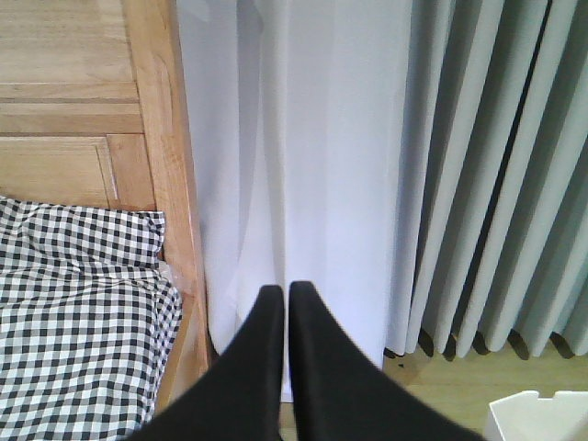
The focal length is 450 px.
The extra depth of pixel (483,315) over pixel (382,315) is twenty-six centimetres.
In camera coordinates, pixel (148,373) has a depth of sixty-three centimetres.
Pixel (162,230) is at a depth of eighty-three centimetres.
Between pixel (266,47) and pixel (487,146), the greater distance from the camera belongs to pixel (487,146).
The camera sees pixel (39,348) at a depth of sixty-two centimetres.
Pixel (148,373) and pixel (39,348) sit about fifteen centimetres from each other.
